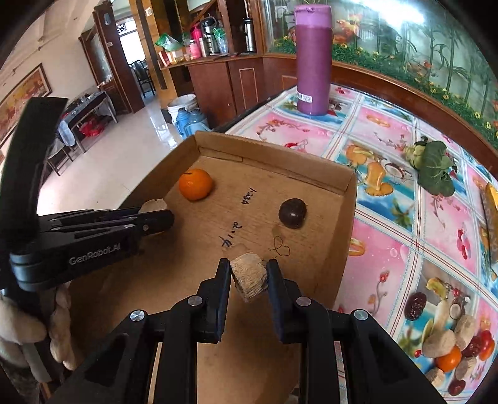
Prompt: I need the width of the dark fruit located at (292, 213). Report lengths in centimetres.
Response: About 2.5 cm

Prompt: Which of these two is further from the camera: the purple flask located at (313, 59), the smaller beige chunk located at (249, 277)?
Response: The purple flask

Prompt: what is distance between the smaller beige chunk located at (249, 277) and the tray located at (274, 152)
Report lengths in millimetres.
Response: About 134 mm

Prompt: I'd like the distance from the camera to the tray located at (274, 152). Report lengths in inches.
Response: About 7.6 in

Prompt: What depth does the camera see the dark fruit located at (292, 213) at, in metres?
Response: About 0.163 m

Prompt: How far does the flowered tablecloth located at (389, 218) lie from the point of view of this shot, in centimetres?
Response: About 16.8 cm

